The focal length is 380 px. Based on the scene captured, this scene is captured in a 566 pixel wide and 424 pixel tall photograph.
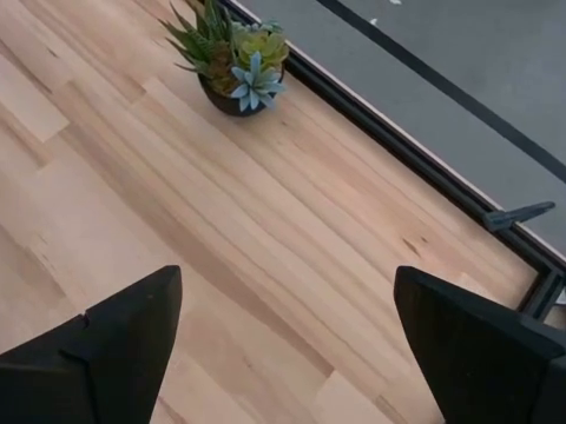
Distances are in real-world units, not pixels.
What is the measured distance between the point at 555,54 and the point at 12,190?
2.155m

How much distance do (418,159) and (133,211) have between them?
1.147 ft

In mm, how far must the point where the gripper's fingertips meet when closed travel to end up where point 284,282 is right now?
322

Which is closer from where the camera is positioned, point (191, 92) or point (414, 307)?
point (414, 307)

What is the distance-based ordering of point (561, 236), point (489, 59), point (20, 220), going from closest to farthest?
point (20, 220), point (561, 236), point (489, 59)

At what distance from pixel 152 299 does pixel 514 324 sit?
0.071m

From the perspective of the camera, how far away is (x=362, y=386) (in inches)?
15.73

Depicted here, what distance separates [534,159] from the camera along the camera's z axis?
158.6 centimetres

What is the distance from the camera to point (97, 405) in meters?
0.059

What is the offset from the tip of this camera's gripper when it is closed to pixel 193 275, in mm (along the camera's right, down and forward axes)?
(-100, 49, 304)

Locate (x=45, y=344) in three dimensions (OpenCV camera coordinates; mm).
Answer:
(-39, 22, 60)

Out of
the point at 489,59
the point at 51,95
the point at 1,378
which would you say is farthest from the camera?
the point at 489,59

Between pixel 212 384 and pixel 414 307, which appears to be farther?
pixel 212 384

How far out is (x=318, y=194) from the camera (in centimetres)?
46.9

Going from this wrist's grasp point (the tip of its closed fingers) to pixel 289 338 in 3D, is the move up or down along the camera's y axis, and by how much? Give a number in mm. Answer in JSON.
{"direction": "down", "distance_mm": 114}

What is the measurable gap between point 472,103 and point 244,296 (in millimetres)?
1580

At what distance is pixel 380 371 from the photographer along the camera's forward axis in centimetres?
40.8

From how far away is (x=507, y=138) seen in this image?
5.269 ft

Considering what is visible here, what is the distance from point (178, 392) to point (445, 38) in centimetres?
187.5

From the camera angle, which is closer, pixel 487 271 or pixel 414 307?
pixel 414 307

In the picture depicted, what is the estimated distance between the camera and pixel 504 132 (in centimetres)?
161.4

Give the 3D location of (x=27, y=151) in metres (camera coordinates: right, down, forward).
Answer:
(-0.304, -0.072, 0.435)

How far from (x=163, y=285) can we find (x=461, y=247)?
45.3cm

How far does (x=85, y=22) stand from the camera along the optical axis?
0.512m

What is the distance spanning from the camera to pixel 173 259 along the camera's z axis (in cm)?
41.6

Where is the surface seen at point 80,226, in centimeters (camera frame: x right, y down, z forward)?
(-22.6, 1.6, 41.3)

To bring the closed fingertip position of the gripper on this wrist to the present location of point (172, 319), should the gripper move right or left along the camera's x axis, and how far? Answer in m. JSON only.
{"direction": "left", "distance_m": 0.031}
